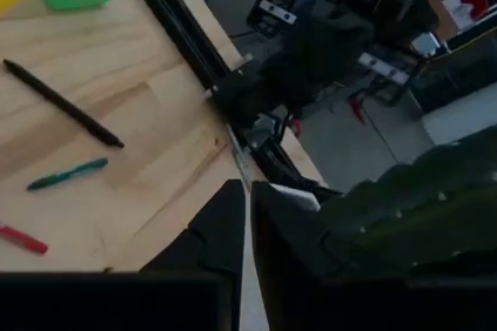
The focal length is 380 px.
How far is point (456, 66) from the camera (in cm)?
451.9
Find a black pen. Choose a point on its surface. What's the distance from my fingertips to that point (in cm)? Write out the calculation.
Where the fingertips would meet: pixel (250, 200), depth ≈ 11.0 cm
Black pen: pixel (15, 69), depth ≈ 36.8 cm
Forward = object depth - fingertip depth = 36.8 - 11.0 = 25.8 cm
Right of the fingertips ≈ -20.4 cm
Down from the fingertips ≈ -8.1 cm
Distance = sqrt(forward^2 + right^2 + down^2) = sqrt(25.8^2 + (-20.4)^2 + (-8.1)^2) = 33.9 cm
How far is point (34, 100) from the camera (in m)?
0.37
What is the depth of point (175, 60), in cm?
59.2
